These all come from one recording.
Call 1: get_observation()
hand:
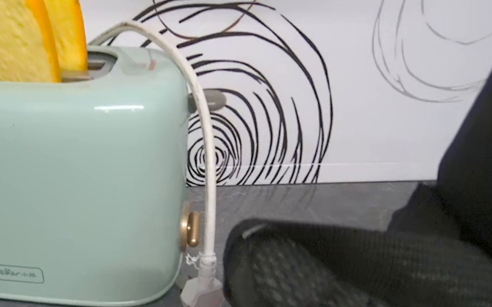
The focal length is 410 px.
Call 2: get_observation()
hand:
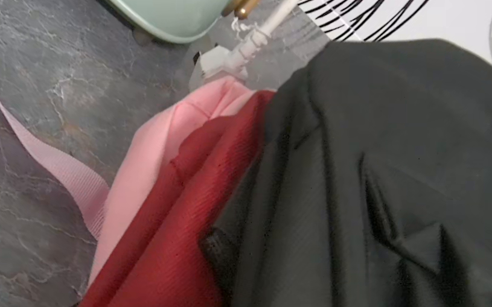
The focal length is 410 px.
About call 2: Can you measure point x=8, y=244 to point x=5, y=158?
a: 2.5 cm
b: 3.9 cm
b
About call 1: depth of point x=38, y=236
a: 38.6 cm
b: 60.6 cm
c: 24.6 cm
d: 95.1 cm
c
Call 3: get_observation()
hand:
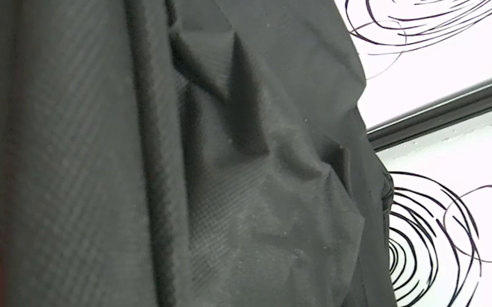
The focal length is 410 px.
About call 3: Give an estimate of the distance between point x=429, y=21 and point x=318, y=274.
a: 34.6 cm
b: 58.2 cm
b
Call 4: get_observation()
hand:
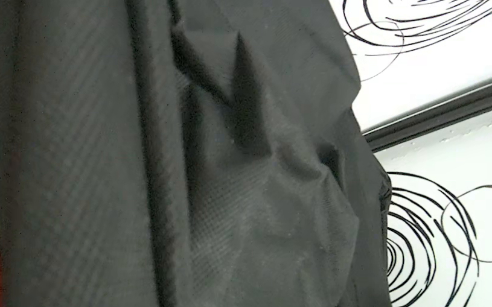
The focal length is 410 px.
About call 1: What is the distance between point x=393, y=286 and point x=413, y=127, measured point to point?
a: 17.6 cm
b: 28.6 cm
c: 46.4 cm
c
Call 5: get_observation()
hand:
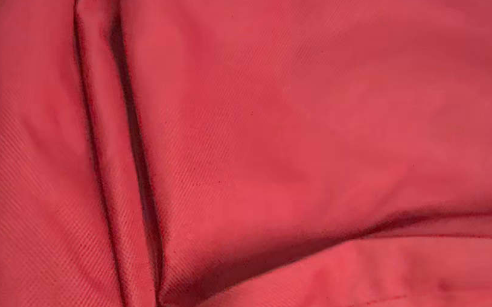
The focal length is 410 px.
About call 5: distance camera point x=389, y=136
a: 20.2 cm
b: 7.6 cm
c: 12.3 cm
a
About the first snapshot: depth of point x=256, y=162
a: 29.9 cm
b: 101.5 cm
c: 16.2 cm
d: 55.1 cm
d
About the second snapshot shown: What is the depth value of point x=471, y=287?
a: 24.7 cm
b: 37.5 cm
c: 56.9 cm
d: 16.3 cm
d
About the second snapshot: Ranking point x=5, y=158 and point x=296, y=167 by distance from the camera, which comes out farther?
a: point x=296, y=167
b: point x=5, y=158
b
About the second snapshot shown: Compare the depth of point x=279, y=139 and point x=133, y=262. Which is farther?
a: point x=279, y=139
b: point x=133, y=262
a
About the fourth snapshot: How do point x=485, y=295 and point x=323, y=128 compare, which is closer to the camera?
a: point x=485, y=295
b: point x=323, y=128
b
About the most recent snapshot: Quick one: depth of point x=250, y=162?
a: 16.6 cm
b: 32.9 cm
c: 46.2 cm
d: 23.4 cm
a
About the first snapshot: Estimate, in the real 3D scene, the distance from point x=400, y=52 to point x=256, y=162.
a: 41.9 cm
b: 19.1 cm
b
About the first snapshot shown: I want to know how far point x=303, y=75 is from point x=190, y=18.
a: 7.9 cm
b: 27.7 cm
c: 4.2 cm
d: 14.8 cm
d
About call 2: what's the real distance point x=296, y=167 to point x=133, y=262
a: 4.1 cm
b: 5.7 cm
b
